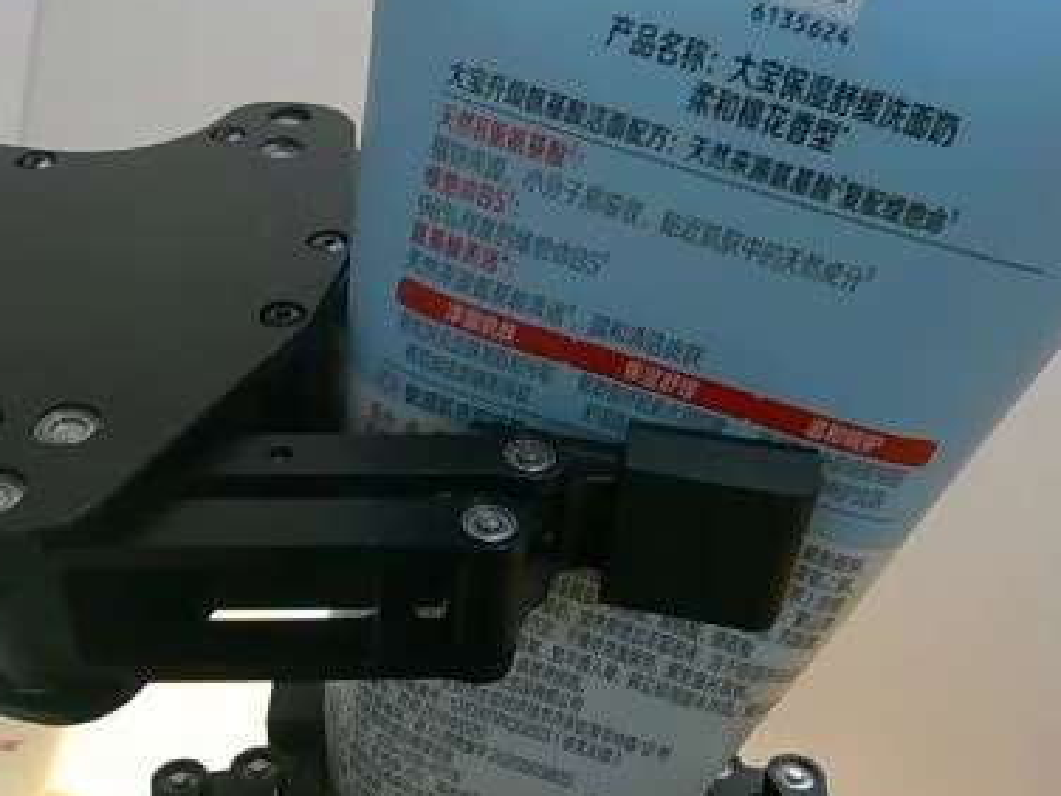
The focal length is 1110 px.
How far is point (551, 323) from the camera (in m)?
0.109
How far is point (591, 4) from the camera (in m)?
0.091
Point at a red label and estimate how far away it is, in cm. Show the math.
Location: (483, 323)
Edges: (398, 295), (929, 459)
Size in pixels = √((929 - 398)² + (459 - 295)²) = 556 px
Physical size ≈ 5.4 cm
Distance from the camera = focal length × physical size / size in pixels = 1110 × 5.4 / 556 = 10.8 cm
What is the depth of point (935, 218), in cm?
9.2
